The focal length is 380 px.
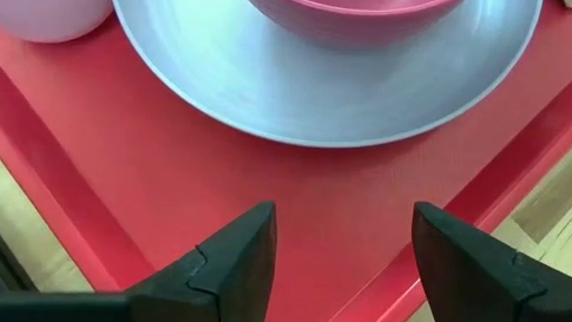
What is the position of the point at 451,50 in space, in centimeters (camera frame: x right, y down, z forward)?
(9.9, -6.6, 22.0)

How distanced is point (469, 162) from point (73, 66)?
246mm

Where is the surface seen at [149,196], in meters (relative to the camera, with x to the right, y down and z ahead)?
(-0.076, 0.020, 0.221)

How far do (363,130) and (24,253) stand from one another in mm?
196

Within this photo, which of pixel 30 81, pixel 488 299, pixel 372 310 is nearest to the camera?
pixel 488 299

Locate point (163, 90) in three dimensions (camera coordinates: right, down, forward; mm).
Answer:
(-74, -43, 236)

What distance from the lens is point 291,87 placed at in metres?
0.223

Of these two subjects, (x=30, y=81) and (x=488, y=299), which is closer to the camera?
(x=488, y=299)

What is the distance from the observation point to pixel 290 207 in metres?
0.217

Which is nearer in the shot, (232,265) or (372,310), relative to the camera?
(232,265)

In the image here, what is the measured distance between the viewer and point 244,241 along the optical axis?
0.263ft

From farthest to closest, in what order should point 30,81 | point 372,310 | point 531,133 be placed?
1. point 30,81
2. point 531,133
3. point 372,310

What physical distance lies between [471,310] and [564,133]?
0.183 m

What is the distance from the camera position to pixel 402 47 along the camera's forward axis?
22.6 centimetres

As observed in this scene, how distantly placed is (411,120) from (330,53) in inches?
2.55

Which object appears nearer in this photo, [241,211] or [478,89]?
[478,89]

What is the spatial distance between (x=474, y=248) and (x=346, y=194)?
5.66 inches

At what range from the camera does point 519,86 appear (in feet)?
0.748

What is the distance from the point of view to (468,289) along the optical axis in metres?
0.073

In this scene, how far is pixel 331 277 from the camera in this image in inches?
8.13

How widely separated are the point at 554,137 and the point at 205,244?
21.0 centimetres

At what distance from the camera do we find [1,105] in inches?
8.79

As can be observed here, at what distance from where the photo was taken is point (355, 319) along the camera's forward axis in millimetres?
194
